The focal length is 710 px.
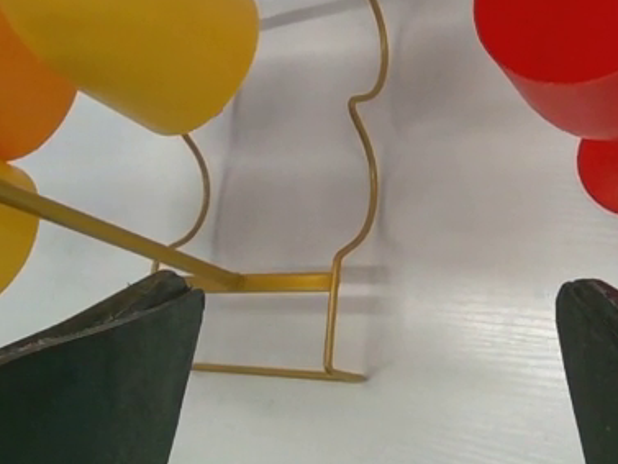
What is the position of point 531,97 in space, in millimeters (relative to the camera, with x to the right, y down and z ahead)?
(86, -52, 264)

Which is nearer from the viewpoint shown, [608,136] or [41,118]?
[608,136]

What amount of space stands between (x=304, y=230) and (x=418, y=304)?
0.355 feet

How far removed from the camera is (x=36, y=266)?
2.169ft

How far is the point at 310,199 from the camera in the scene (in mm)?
506

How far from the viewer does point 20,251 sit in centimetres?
36.3

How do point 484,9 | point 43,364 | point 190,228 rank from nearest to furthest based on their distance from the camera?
point 43,364
point 484,9
point 190,228

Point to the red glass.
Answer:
(592, 28)

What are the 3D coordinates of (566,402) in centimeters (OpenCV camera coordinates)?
(13.8, 9.1, 36.7)

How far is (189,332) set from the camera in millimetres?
153

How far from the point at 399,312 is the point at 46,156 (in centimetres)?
42.2

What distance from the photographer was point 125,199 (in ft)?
2.038

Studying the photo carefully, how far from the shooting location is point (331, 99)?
1.714 ft

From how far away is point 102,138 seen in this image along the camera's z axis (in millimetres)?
665

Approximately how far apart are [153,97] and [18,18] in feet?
0.190

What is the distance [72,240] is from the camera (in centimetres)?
64.5

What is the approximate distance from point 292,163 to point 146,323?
15.99 inches

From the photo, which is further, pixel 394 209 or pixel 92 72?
pixel 394 209
